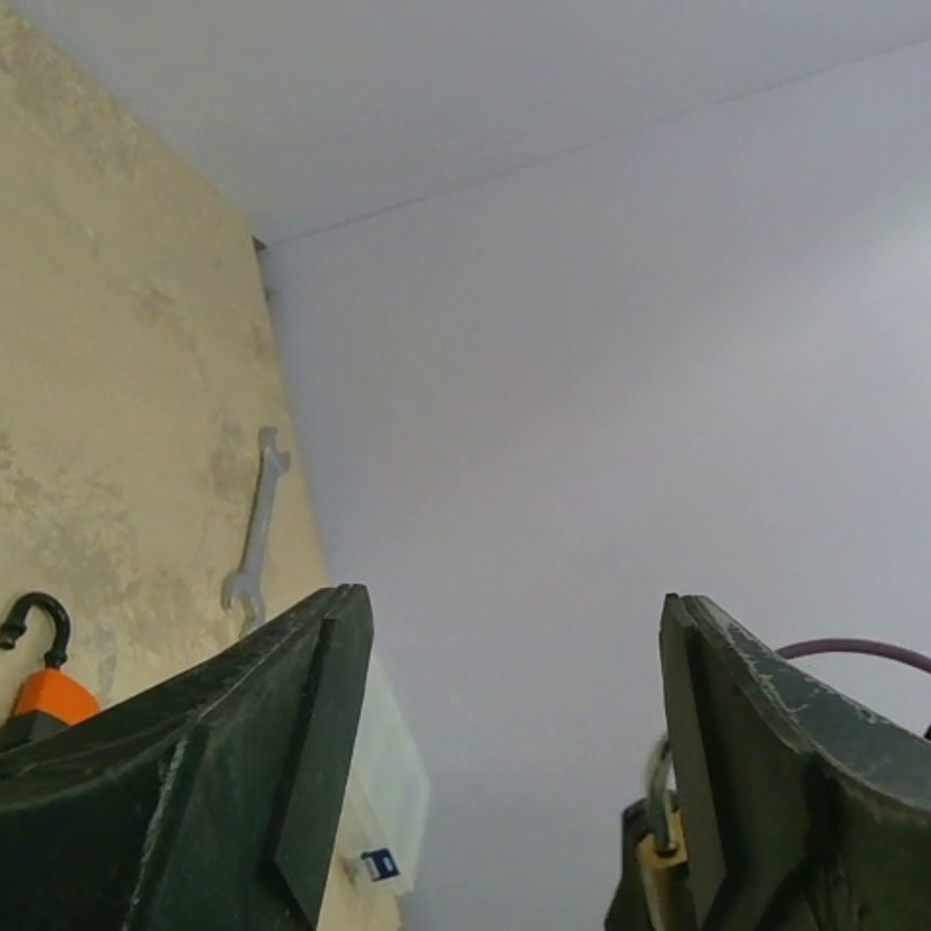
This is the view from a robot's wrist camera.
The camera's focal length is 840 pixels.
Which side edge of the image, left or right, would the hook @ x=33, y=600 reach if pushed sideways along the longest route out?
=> Right.
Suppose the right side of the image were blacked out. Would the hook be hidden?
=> No.
